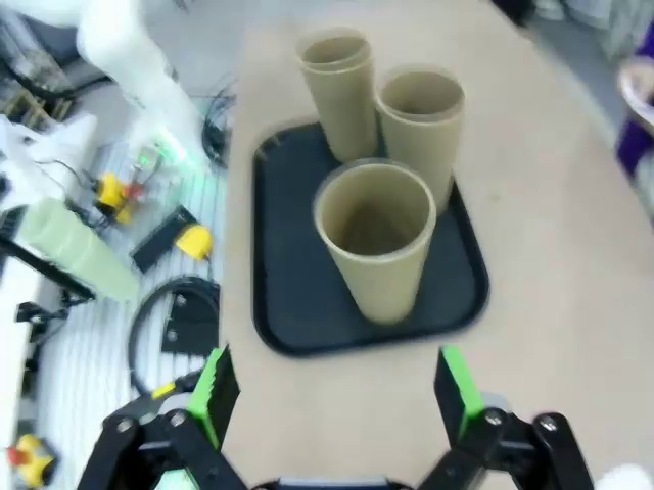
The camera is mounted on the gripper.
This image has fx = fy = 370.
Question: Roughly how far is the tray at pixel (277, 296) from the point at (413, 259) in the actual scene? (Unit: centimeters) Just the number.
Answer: 21

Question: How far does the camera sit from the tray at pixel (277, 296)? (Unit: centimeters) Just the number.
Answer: 42

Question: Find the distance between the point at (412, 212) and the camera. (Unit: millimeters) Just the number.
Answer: 311

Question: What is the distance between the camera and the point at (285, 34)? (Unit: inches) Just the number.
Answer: 28

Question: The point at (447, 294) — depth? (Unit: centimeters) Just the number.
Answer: 39

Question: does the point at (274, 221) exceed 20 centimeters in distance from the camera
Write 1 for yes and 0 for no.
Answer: 1

